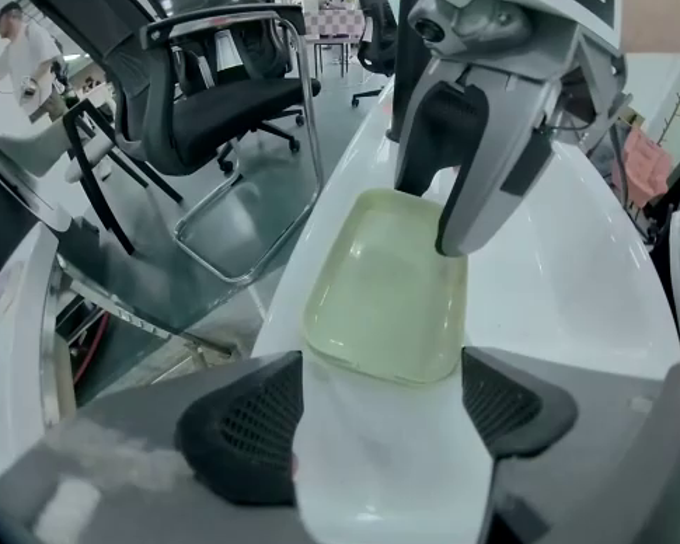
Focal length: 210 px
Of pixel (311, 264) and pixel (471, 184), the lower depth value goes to pixel (471, 184).
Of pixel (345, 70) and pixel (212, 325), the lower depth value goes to pixel (212, 325).
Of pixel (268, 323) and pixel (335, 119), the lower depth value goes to pixel (268, 323).
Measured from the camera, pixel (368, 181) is 0.174 m away.
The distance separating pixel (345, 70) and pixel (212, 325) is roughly 2.902 m.
